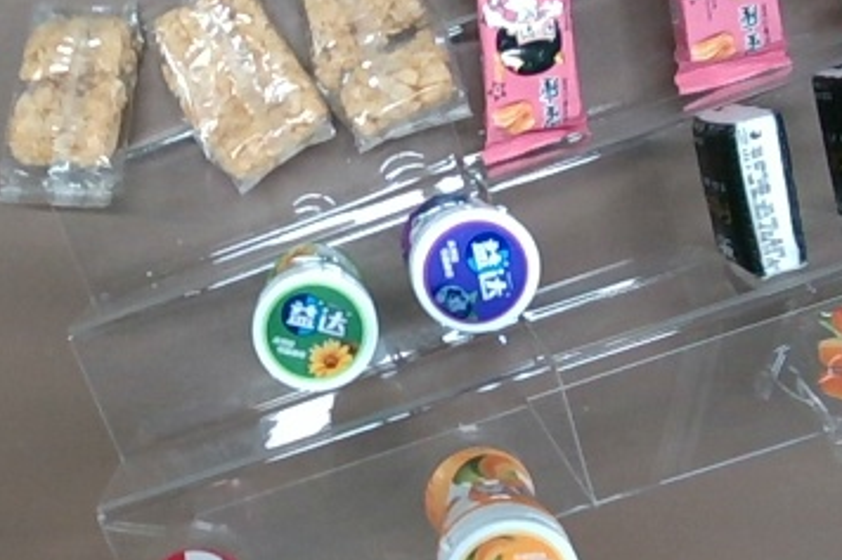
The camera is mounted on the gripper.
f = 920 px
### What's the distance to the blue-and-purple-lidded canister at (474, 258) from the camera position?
Depth: 0.388 metres.

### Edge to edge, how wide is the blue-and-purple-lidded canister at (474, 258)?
About 0.056 metres, judging by the image.

